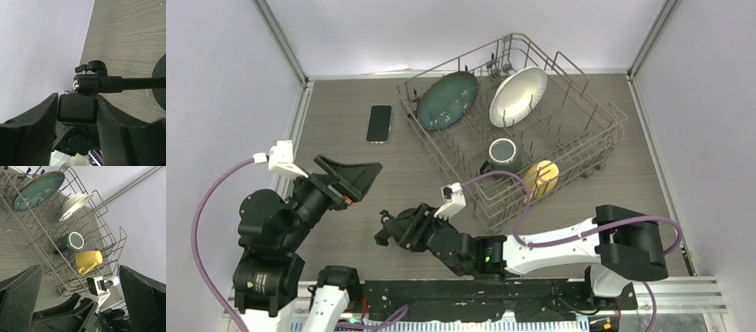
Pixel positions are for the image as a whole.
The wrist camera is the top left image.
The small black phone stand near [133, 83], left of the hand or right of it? right
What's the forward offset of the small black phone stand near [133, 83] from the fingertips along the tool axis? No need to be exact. around 3 centimetres
